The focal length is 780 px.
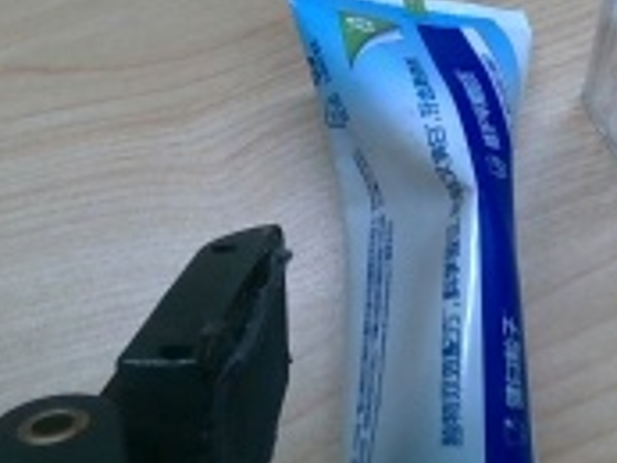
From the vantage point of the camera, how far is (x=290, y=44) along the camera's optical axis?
0.660 feet

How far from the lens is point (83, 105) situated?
202mm

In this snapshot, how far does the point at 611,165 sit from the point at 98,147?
0.407ft

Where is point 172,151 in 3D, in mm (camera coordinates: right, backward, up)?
(-32, -193, 19)

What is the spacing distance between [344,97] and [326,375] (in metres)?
0.059

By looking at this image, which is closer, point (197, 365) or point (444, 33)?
point (197, 365)

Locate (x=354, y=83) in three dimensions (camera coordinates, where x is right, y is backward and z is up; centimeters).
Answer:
(1.0, -15.4, 2.9)

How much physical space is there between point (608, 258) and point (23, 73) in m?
0.153

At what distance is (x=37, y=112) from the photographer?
203 mm

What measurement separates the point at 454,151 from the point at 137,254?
82 mm

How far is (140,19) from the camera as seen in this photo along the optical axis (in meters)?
0.210

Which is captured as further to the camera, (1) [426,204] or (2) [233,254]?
(1) [426,204]

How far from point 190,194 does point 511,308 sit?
0.291ft

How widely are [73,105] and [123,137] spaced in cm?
1.7

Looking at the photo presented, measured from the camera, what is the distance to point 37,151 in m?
0.199

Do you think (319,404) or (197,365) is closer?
(197,365)

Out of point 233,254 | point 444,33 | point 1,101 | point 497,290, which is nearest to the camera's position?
point 233,254

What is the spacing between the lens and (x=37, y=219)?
19.1 centimetres

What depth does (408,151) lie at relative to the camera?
0.483 ft

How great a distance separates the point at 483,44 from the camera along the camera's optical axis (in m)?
0.163

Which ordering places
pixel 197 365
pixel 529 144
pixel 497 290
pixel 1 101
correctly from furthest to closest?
1. pixel 1 101
2. pixel 529 144
3. pixel 497 290
4. pixel 197 365

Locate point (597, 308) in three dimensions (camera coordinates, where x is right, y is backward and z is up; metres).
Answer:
(0.064, -0.164, -0.017)

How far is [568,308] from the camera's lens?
16.5 cm
